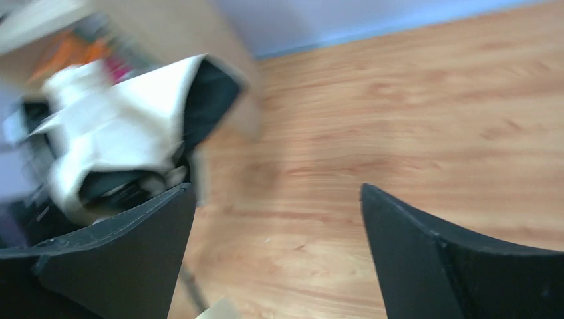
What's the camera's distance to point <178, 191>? 130 mm.
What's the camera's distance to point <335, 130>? 623 mm.
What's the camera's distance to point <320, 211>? 567 mm.
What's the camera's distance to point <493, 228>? 440 mm.
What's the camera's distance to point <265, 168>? 660 mm.
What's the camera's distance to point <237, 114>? 633 mm.
